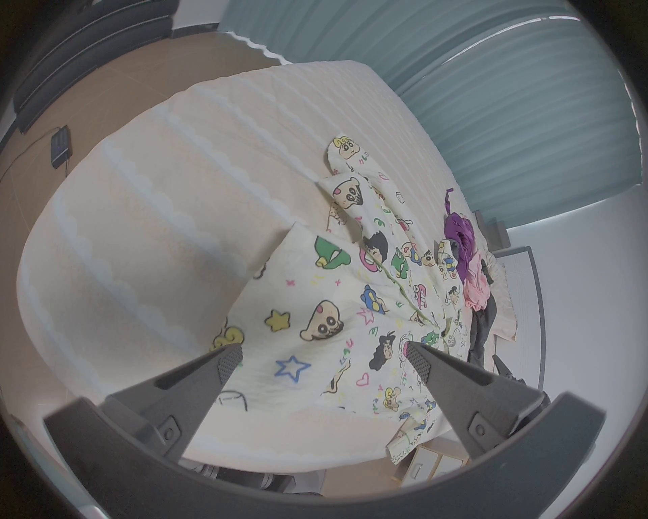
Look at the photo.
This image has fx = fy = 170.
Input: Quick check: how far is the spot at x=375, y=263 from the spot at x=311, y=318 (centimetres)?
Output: It comes to 10.5 cm.
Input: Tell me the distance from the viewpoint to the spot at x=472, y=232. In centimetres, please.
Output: It's roughly 52.8 cm from the lens.
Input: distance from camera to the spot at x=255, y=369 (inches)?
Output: Approximately 4.7 in.
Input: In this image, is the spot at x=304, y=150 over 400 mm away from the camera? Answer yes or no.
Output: no
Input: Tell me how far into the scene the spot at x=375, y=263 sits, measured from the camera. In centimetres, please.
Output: I'd estimate 21.4 cm.
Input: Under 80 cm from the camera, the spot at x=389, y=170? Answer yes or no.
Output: yes
